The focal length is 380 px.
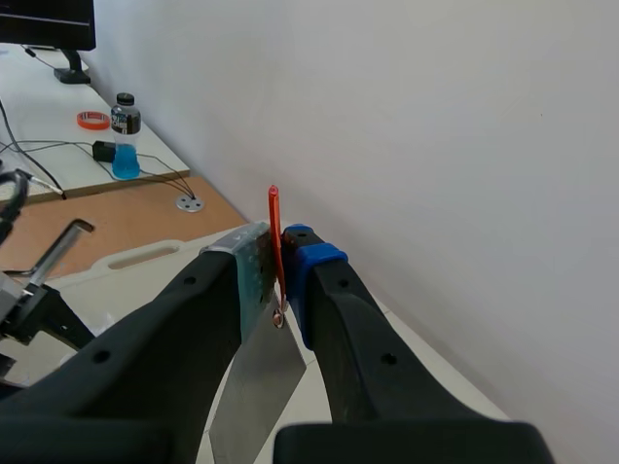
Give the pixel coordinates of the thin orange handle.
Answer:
[273,217]

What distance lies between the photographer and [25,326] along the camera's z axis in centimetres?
21.2

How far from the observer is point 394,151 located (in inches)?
26.46

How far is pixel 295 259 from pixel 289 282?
0.038 feet

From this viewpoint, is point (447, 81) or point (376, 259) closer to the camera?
point (447, 81)

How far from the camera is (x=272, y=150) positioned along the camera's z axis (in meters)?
0.896

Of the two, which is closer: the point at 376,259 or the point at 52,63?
the point at 376,259

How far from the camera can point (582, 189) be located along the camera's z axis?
0.491 m

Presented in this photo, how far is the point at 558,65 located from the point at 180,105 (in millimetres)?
963

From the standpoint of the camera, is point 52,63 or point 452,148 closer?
point 452,148

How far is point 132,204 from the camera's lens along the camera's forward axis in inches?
38.04

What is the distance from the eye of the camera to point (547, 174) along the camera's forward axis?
1.689ft

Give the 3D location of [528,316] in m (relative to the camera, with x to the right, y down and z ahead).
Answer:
(0.343, 0.132, 0.585)

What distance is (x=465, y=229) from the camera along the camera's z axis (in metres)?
0.620

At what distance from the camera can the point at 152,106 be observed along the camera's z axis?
4.074 ft

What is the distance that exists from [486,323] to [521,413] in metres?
0.166

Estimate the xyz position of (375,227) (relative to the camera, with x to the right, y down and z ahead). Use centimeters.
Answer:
(12.9, -1.0, 75.1)

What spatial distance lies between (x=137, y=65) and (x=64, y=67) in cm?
43.8
